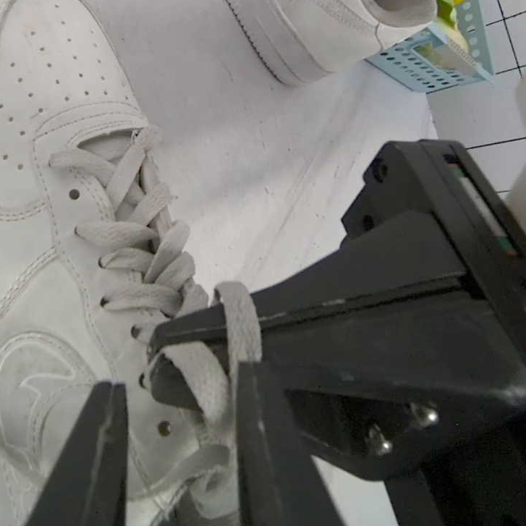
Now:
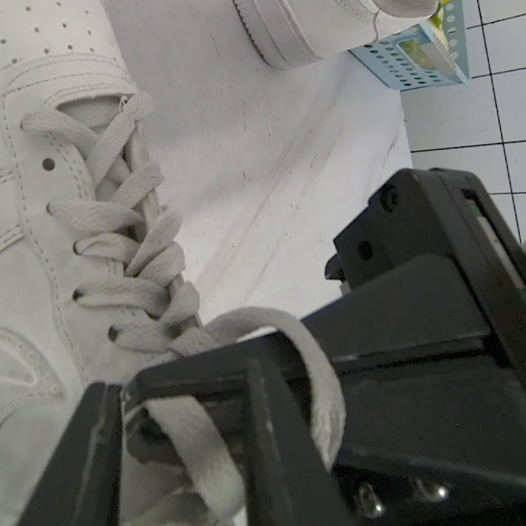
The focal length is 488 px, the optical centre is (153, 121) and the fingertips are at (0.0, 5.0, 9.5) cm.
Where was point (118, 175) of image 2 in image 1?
[134, 198]
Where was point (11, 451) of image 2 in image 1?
[57, 434]
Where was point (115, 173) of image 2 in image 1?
[131, 196]
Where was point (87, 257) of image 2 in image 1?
[111, 269]
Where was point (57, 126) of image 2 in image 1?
[79, 162]
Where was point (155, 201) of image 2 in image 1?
[166, 218]
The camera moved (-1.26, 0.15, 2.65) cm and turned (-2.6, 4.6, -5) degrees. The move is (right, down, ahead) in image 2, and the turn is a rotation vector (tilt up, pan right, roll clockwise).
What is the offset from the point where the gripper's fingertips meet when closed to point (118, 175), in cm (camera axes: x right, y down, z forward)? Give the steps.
Same point in image 1: (134, 198)
Lens distortion: small
Without the rotation = (134, 198) rotated by (2.6, -4.6, 5) degrees = (89, 172)
Parallax in x = 89 - 118 = -29 px
Pixels from centre = 89 - 153 = -64 px
Depth = (focal length * move right - pixels from centre * move ahead) / parallax = (488 * (-1.26) - (-64) * 2.65) / (-29) = (-614.88 - (-169.6)) / (-29) = -445.28 / (-29) = 15.4 cm
Right of the camera = (x - centre x) * depth / focal length = (118 - 153) * 15.4 / 488 = -1.1 cm
Down from the camera = (y - centre y) * depth / focal length = (175 - 121) * 15.4 / 488 = 1.7 cm
Offset = (right, down, depth) - fingertips = (-1.1, 1.7, 15.4) - (0.0, 5.0, 9.5) = (-1.1, -3.3, 5.9) cm
Between the fingers? no
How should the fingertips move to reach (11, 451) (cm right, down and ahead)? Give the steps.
Same point in image 1: (57, 434)
Lens distortion: small
Without the rotation = (57, 434) rotated by (2.6, -4.6, 5) degrees = (-7, 399)
Parallax in y = 399 - 451 = -52 px
Pixels from centre = 399 - 121 = 278 px
Depth = (focal length * move down - pixels from centre * move ahead) / parallax = (488 * 0.15 - 278 * 2.65) / (-52) = (73.2 - 736.7) / (-52) = -663.5 / (-52) = 12.8 cm
Right of the camera ~ -3.8 cm
Down from the camera ~ 8.1 cm
Offset = (right, down, depth) - fingertips = (-3.8, 8.1, 12.8) - (0.0, 5.0, 9.5) = (-3.8, 3.1, 3.3) cm
Between the fingers? no
